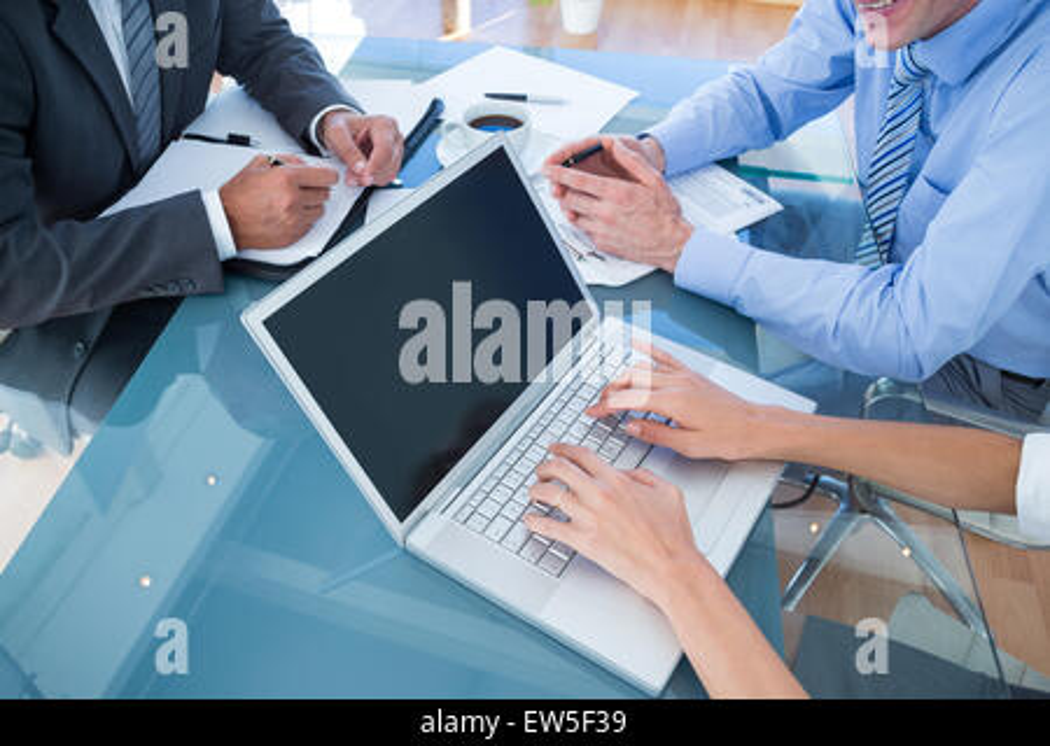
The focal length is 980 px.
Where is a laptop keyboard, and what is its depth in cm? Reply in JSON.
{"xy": [530, 453], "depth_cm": 79.4}
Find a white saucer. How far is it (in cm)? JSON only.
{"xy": [530, 150], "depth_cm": 103.8}
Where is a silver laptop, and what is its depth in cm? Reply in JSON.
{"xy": [486, 413], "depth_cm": 79.2}
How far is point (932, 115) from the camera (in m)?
0.957
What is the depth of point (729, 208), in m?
1.016
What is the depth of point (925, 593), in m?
0.856
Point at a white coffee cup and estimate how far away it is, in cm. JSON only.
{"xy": [488, 124], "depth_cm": 103.8}
